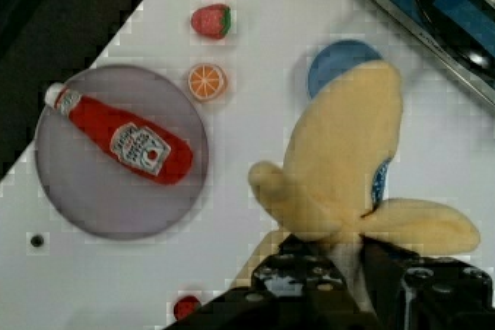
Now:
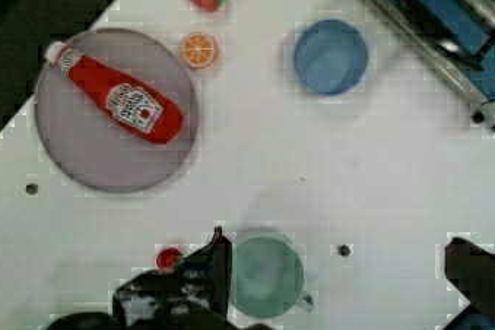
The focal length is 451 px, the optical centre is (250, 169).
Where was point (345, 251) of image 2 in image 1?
hidden
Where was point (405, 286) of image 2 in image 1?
hidden
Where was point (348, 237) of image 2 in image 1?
hidden
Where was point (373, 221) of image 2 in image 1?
hidden
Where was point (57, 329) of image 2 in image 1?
on the gripper
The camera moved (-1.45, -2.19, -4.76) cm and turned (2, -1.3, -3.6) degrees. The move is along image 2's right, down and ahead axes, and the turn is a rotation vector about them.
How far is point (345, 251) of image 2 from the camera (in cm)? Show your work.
In image 1: hidden, so can't triangulate
Estimated depth ≈ 67.2 cm
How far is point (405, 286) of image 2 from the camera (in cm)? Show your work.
In image 1: hidden, so can't triangulate
Estimated depth ≈ 67.6 cm
